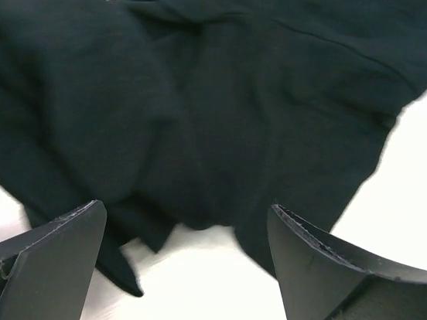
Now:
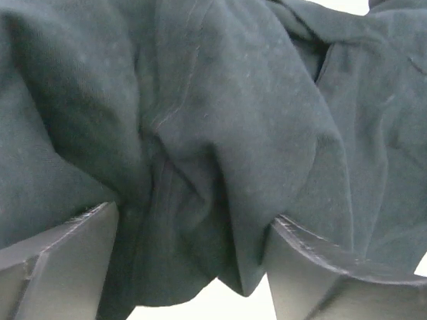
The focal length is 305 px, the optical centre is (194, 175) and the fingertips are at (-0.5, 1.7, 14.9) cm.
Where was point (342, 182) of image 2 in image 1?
[186, 154]
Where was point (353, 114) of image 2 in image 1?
[229, 83]
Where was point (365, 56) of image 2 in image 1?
[235, 28]
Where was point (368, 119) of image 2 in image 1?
[250, 84]
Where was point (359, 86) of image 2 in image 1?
[233, 56]
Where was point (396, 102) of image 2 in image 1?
[274, 63]
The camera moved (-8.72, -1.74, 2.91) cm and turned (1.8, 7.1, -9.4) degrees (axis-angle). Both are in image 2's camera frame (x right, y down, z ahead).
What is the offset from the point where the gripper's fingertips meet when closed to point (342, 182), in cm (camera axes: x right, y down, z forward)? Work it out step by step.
In image 1: (186, 154)
Lens distortion: small
Corrected for the turn = (186, 154) rotated by (-1.8, -7.1, 9.4) degrees = (151, 159)
Disparity in x = 151 - 342 = -191 px
Pixels from centre = 151 - 194 = -43 px
Depth = (focal length * move right - pixels from centre * move ahead) / disparity = (305 * (-8.72) - (-43) * 2.91) / (-191) = (-2659.6 - (-125.13)) / (-191) = -2534.47 / (-191) = 13.3 cm
Right of the camera = (x - centre x) * depth / focal length = (342 - 194) * 13.3 / 305 = 6.5 cm
Down from the camera = (y - centre y) * depth / focal length = (182 - 175) * 13.3 / 305 = 0.3 cm
Offset = (right, down, depth) - fingertips = (6.5, 0.3, 13.3) - (-0.5, 1.7, 14.9) = (7.0, -1.4, -1.6) cm
Between the fingers? no
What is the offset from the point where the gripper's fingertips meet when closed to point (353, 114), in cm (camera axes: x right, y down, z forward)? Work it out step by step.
In image 1: (229, 83)
Lens distortion: small
Corrected for the turn = (229, 83) rotated by (-1.8, -7.1, 9.4) degrees = (205, 98)
Disparity in x = 205 - 353 = -148 px
Pixels from centre = 205 - 194 = 11 px
Depth = (focal length * move right - pixels from centre * move ahead) / disparity = (305 * (-8.72) - 11 * 2.91) / (-148) = (-2659.6 - 32.01) / (-148) = -2691.61 / (-148) = 18.2 cm
Right of the camera = (x - centre x) * depth / focal length = (353 - 194) * 18.2 / 305 = 9.5 cm
Down from the camera = (y - centre y) * depth / focal length = (114 - 175) * 18.2 / 305 = -3.6 cm
Offset = (right, down, depth) - fingertips = (9.5, -3.6, 18.2) - (-0.5, 1.7, 14.9) = (10.0, -5.3, 3.3) cm
Between the fingers? no
